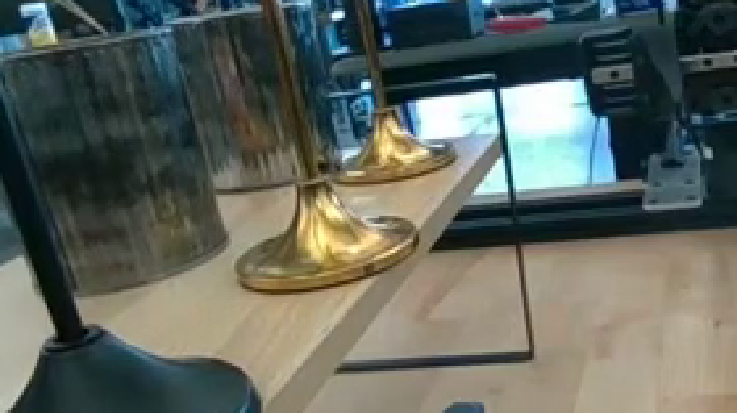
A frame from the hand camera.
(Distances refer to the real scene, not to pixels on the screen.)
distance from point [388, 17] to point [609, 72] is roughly 0.64 m
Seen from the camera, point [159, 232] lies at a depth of 0.34 m.
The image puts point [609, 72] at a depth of 0.56 m.
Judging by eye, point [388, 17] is 1.17 m from the camera.
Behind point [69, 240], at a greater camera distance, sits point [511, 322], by 0.27 m.
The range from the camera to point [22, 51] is 0.32 m.
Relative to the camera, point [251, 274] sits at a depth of 0.32 m.
